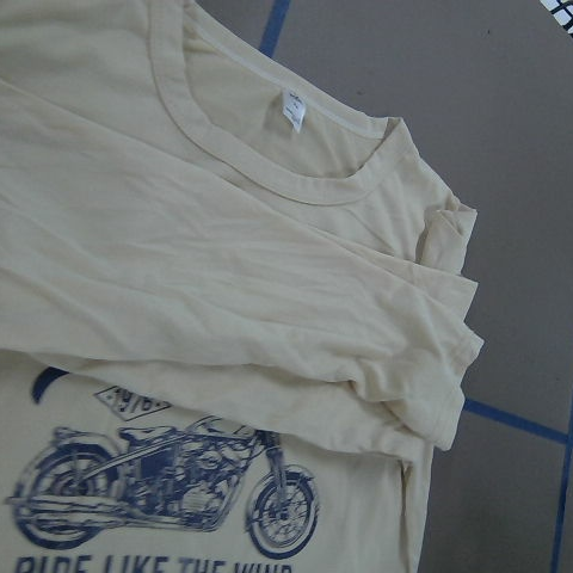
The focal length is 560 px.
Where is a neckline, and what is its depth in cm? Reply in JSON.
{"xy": [338, 188], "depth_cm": 37.7}
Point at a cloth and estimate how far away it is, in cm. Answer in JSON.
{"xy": [173, 250], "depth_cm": 30.5}
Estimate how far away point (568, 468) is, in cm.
52.7
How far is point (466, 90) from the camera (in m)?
0.473
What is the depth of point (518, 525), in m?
0.475
